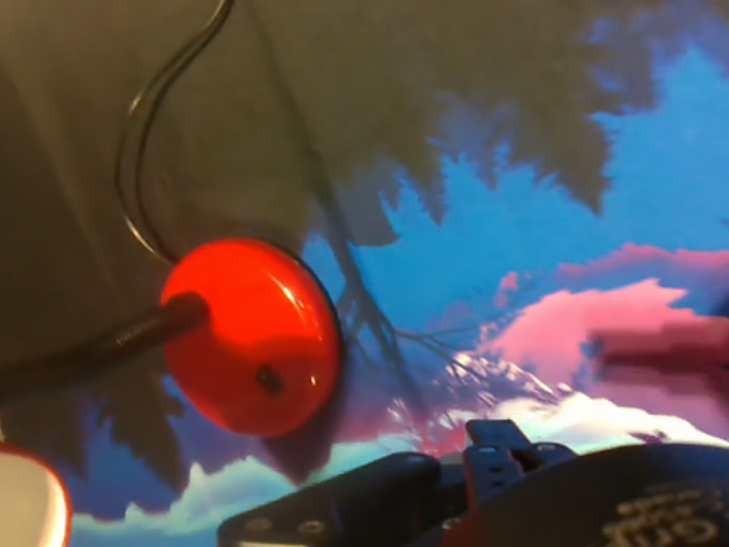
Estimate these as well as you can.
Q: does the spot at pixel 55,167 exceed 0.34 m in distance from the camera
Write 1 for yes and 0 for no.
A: 1
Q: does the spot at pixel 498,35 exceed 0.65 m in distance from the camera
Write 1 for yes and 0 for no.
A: 0
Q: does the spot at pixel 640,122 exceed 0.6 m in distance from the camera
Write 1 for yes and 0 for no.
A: 0
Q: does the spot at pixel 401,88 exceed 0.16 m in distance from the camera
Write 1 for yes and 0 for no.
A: 1
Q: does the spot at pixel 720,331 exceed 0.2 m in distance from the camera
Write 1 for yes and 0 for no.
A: 1
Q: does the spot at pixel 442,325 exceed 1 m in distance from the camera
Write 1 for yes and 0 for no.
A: 0
